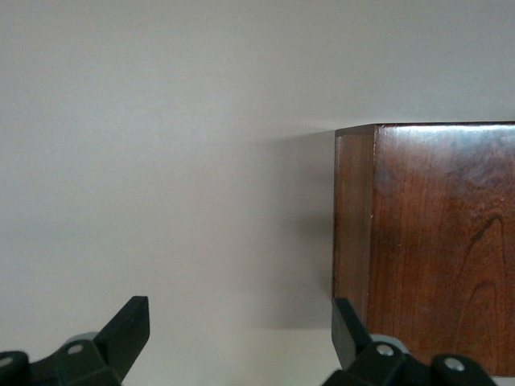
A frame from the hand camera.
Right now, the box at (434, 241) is 32.8 centimetres from the gripper tips.
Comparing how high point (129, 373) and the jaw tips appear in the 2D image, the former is lower.
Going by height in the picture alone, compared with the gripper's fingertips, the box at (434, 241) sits higher.
